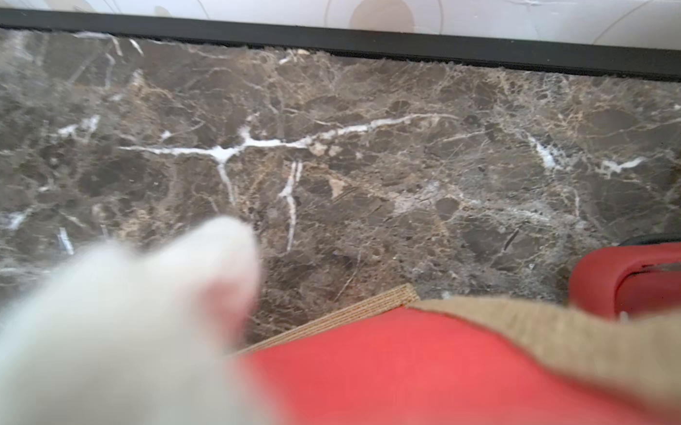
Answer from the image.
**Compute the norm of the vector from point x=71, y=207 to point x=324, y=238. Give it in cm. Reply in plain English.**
I get 23.5 centimeters.

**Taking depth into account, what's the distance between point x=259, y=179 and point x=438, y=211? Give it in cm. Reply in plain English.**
About 14.5 centimeters.

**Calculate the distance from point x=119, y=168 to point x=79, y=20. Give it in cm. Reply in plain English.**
Looks like 17.5 centimeters.

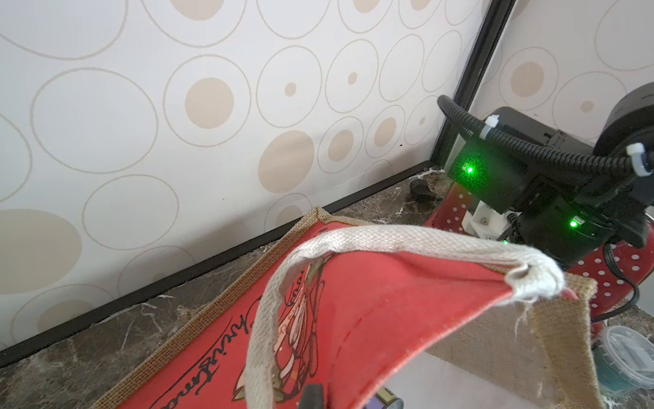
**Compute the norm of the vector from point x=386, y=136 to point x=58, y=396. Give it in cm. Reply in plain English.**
I get 59.8 centimeters.

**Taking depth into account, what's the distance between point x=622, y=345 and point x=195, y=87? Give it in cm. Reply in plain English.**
About 58.8 centimeters.

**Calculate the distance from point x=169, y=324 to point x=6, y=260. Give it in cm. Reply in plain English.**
Looks like 17.4 centimeters.

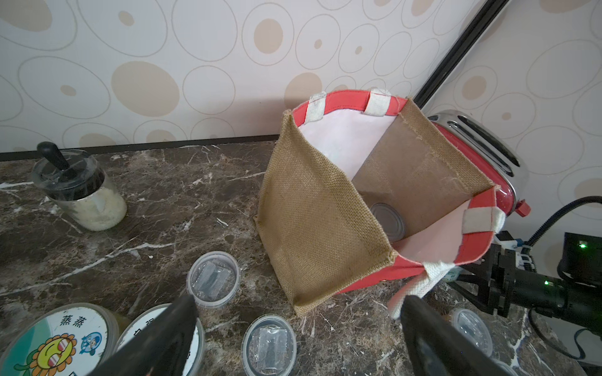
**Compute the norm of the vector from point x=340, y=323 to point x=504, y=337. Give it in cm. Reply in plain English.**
I get 36.0 centimeters.

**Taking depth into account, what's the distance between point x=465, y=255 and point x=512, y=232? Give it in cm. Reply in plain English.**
About 52.3 centimeters.

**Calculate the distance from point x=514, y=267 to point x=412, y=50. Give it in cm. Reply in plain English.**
Looks like 51.4 centimeters.

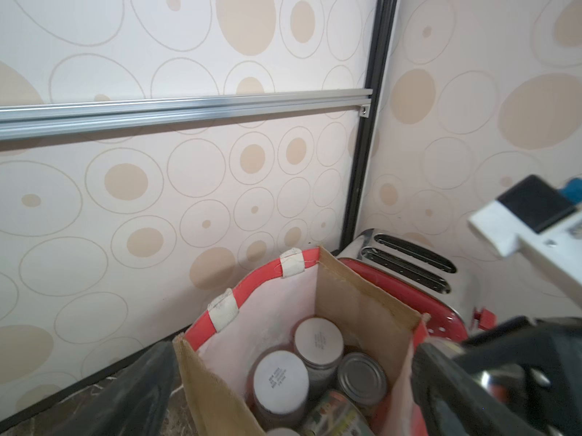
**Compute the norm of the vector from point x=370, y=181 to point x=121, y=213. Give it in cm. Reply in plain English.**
I get 59.6 centimeters.

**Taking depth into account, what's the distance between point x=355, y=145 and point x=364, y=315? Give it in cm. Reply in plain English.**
About 44.6 centimeters.

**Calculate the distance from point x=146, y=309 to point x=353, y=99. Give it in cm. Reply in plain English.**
Looks like 62.3 centimeters.

